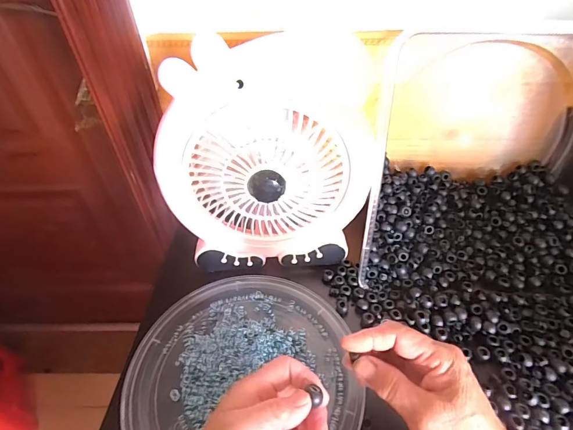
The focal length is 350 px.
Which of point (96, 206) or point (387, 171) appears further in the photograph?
point (96, 206)

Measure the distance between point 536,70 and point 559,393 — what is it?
0.366 metres

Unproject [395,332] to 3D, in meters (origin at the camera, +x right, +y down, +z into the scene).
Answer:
(0.083, 0.089, 0.267)

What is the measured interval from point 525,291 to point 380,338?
28.7 centimetres

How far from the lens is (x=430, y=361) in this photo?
25.4 centimetres

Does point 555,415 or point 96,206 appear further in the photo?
point 96,206

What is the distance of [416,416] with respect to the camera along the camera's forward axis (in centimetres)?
23.6

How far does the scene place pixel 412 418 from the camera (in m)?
0.237

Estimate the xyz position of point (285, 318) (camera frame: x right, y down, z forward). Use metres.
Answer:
(-0.001, 0.123, 0.417)

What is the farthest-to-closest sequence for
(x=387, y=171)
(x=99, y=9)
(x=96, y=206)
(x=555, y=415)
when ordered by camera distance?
(x=96, y=206) > (x=387, y=171) > (x=99, y=9) > (x=555, y=415)

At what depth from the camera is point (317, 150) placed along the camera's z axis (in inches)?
14.84

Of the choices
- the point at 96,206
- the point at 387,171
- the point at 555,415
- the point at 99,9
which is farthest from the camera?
the point at 96,206

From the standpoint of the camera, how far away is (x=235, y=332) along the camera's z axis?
1.262 ft

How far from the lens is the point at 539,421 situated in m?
0.330

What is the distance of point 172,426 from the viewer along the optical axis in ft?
1.105

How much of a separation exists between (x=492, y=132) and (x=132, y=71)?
483 millimetres

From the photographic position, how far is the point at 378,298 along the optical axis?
0.429m

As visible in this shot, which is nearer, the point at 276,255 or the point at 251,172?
the point at 251,172

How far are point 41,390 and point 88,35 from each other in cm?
116.2

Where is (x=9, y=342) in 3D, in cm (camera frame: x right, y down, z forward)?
(-94.5, 43.5, 119.4)

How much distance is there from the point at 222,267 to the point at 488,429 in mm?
321

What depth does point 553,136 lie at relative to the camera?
472 millimetres

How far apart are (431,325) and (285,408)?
232 millimetres
